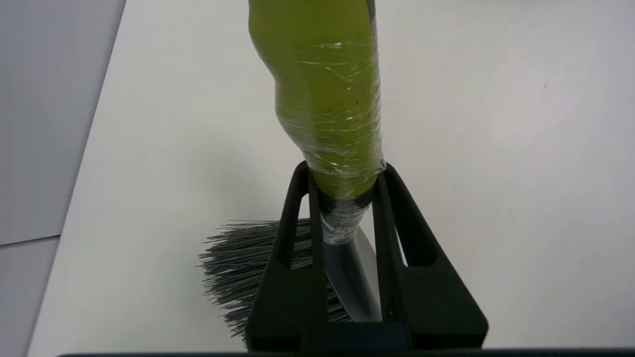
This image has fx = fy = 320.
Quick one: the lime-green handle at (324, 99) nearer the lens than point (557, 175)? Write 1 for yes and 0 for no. 1
